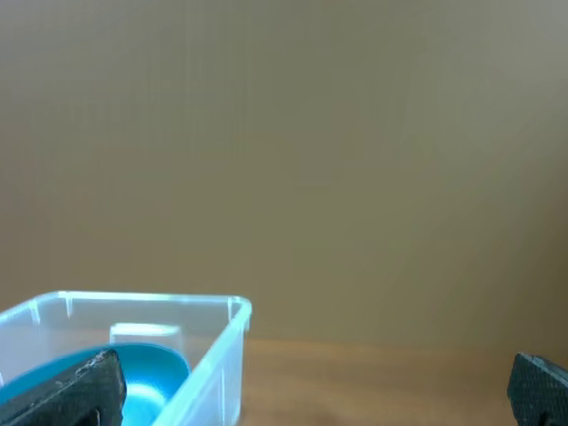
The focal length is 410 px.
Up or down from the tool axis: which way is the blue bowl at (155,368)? down
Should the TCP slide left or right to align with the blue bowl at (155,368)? left
